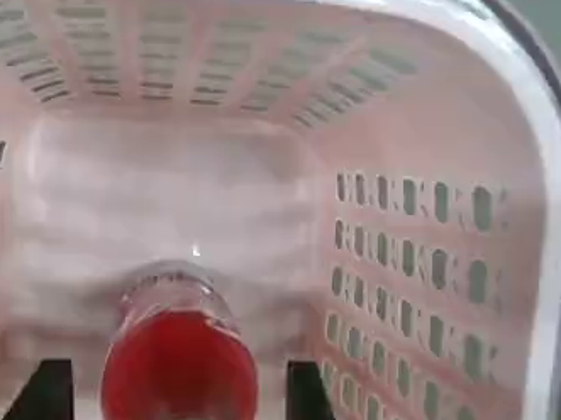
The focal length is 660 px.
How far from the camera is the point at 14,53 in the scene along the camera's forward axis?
0.197 meters

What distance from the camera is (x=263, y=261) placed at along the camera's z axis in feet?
1.074

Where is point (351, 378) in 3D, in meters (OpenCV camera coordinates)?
(0.030, 0.072, 0.290)

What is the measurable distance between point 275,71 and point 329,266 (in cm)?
12.3

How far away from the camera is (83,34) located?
0.191 metres

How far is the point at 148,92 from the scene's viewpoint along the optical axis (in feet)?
0.897

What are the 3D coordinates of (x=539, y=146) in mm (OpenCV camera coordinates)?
(62, -16, 164)

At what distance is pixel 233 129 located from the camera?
1.038 feet

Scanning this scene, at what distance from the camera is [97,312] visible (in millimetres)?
313

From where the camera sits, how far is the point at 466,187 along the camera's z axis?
0.656 ft

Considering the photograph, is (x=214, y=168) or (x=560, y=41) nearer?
(x=214, y=168)

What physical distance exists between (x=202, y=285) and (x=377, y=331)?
7.7cm

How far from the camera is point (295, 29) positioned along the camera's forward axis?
0.175 meters

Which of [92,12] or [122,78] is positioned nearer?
[92,12]

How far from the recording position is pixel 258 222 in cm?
32.5

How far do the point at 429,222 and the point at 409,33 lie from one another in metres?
0.080

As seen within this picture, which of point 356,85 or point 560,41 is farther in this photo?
point 560,41

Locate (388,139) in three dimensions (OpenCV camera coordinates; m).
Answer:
(0.039, -0.026, 0.244)

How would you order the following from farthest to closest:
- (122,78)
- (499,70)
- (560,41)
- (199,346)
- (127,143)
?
(560,41) → (127,143) → (122,78) → (199,346) → (499,70)

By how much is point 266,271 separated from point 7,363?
0.132m

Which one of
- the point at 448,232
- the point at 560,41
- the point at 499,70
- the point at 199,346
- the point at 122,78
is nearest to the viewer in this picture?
the point at 499,70

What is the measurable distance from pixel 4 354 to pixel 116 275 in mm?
65

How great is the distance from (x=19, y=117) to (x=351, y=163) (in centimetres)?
14.6
